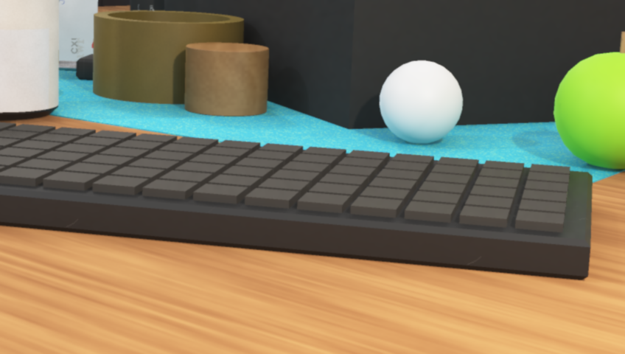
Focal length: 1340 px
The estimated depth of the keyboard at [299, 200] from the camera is 47.3 centimetres.
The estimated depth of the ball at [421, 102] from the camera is 67.5 centimetres.
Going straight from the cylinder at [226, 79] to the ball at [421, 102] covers 13.3 centimetres.
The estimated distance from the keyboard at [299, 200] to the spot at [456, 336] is 10.8 centimetres.
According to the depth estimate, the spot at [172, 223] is 47.3 centimetres from the camera.
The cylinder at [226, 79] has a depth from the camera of 75.8 centimetres.
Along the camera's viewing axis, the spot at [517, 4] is 76.8 centimetres out.
